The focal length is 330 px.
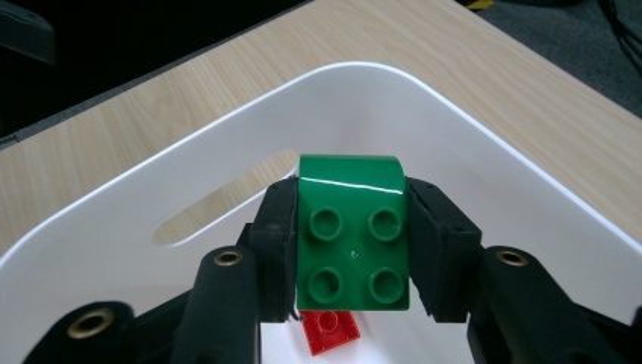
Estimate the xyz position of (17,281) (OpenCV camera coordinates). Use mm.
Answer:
(-105, 35, 114)

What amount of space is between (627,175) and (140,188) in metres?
0.35

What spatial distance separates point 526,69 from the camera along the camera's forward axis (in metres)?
0.33

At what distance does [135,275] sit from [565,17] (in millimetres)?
1682

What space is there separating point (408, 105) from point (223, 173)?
9.0cm

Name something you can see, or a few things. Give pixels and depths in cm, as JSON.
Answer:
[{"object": "green four-stud brick", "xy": [352, 234], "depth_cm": 9.3}]

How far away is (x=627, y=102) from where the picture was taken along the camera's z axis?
42.25 inches

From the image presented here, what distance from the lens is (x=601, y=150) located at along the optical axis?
28.0cm

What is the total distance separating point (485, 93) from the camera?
1.047 feet

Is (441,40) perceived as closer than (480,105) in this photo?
No

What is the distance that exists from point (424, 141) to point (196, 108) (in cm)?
26.4

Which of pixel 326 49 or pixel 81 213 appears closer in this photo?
pixel 81 213

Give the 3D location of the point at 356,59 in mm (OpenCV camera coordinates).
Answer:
(39, -131, 355)

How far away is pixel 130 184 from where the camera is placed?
0.13 meters

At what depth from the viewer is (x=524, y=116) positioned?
30.3cm

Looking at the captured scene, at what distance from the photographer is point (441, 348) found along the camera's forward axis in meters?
0.21

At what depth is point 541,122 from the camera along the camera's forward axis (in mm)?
298

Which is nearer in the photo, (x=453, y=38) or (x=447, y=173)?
(x=447, y=173)
